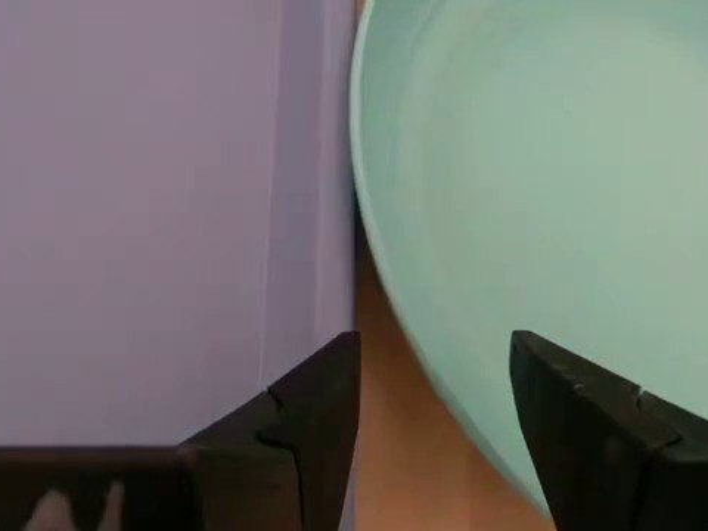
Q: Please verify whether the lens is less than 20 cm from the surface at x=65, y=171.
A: Yes
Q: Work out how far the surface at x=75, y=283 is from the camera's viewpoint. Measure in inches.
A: Approximately 4.9 in.
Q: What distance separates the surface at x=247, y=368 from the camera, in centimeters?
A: Around 12.8 cm.
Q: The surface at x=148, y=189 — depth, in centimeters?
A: The surface at x=148, y=189 sits about 13.5 cm away.
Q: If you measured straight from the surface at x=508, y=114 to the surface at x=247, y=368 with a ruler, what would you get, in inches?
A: approx 4.4 in
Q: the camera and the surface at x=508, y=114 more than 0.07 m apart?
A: Yes
